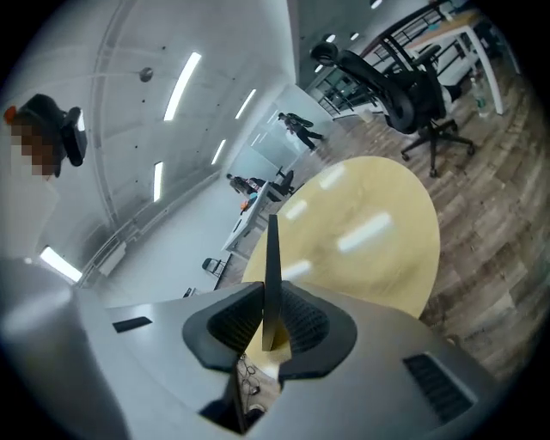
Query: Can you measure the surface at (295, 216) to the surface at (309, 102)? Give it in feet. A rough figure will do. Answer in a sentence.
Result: The surface at (295, 216) and the surface at (309, 102) sit about 20 ft from each other.
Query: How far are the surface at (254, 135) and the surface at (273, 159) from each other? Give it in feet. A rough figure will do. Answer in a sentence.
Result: The direct distance between the surface at (254, 135) and the surface at (273, 159) works out to 5 ft.
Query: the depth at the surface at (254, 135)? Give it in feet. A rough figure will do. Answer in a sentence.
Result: From where the picture was taken, the surface at (254, 135) is about 17 ft away.
